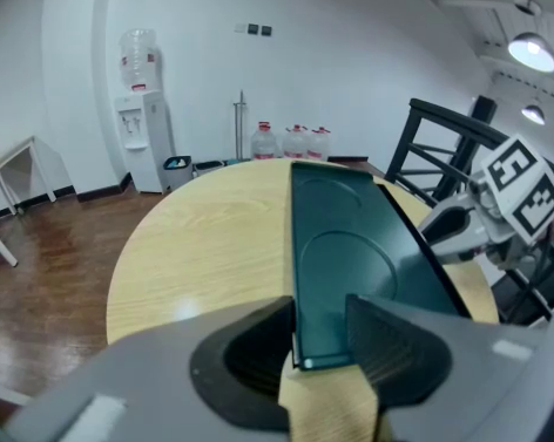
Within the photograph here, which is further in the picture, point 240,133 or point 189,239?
point 240,133

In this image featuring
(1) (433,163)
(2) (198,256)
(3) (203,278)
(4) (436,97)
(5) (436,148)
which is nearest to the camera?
(3) (203,278)

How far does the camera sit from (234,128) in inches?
61.52

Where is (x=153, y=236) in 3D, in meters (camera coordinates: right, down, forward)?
(-0.187, 0.023, 0.249)

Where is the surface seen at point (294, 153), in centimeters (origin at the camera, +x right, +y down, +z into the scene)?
(15.9, -69.5, 172.0)

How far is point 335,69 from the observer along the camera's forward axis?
53.13 inches

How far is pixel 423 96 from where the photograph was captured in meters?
1.698

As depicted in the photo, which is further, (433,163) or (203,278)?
(433,163)

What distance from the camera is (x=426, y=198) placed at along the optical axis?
63.1 centimetres

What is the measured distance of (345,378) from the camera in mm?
118

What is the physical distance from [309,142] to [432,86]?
2289 mm

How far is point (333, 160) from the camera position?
82.58 inches

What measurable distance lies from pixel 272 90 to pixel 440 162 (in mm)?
1490

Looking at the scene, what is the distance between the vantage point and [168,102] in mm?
1235

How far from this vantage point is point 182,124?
1.402 m

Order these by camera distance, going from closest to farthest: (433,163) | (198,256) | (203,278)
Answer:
1. (203,278)
2. (198,256)
3. (433,163)

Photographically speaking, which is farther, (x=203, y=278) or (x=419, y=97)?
(x=419, y=97)

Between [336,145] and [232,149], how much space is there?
1207 mm

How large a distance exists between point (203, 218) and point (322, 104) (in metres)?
1.865

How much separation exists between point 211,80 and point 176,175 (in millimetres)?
835

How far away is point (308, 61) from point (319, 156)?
962 mm

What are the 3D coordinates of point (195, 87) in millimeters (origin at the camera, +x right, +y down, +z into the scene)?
(-721, -1088, 1227)

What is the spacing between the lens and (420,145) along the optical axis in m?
0.742
